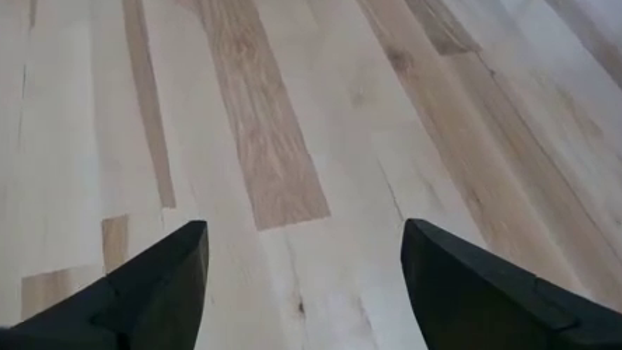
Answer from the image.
Looking at this photo, is pixel <610, 109> farther from the camera than pixel <366, 142>?
Yes.
How far does the camera sit from pixel <7, 230> in millimetres?
~241 mm.
Checking: how far is pixel <610, 109> from pixel <7, 230> in millimetres?
~424 mm.
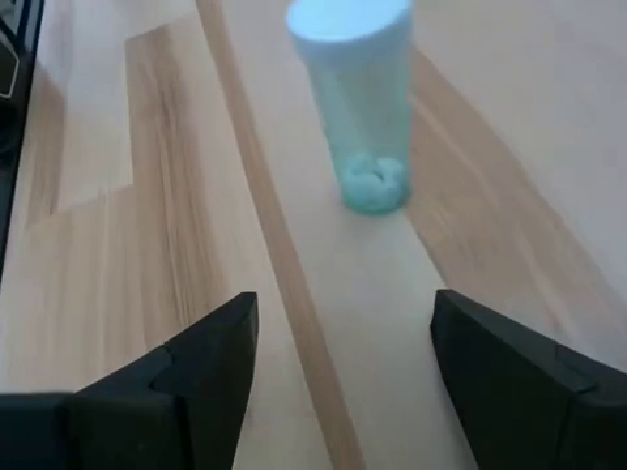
Looking at this photo, is pixel <171, 69> farther from the camera than pixel <544, 92>?
Yes.
How far does the camera sit from pixel <291, 234> in millimetres?
~135 mm.
Checking: how far is pixel <291, 234> from pixel <171, 69> in millimetres?
~123 mm.
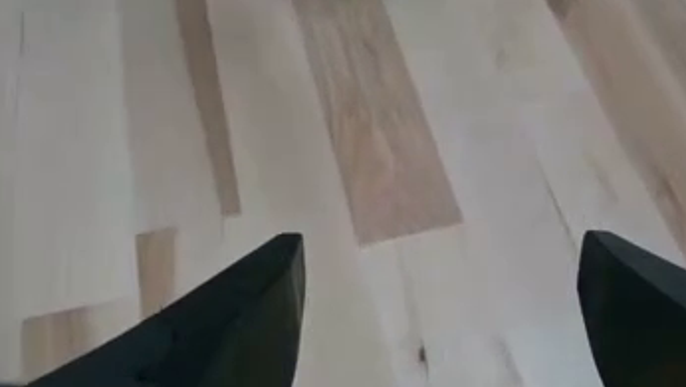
Looking at this photo, is pixel <106, 370> farther from the camera than pixel <443, 306>?
No.
How far does the camera sit from pixel <82, 151> in millimetres?
~287 mm.
Checking: how far is pixel <470, 247> from pixel <64, 342> in millimetres?
~160 mm.
